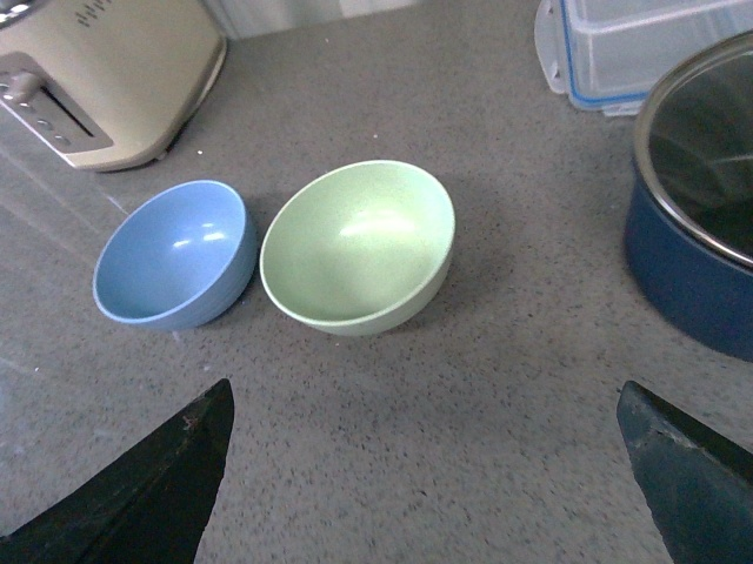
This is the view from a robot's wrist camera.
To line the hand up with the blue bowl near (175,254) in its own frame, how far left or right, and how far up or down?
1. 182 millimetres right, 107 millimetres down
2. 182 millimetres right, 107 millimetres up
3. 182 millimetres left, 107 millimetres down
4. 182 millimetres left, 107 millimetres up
3. 182 millimetres left, 107 millimetres down
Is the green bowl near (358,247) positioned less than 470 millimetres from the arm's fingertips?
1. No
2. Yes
2. Yes
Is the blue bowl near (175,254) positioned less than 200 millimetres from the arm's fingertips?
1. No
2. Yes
1. No
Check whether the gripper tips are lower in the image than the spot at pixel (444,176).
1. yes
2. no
1. yes
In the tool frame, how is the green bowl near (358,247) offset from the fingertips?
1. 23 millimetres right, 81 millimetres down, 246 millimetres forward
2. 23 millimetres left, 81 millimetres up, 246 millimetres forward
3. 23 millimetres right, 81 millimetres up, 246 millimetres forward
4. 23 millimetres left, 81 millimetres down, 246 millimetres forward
4. 23 millimetres left, 81 millimetres down, 246 millimetres forward
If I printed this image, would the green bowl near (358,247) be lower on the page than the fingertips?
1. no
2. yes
1. no
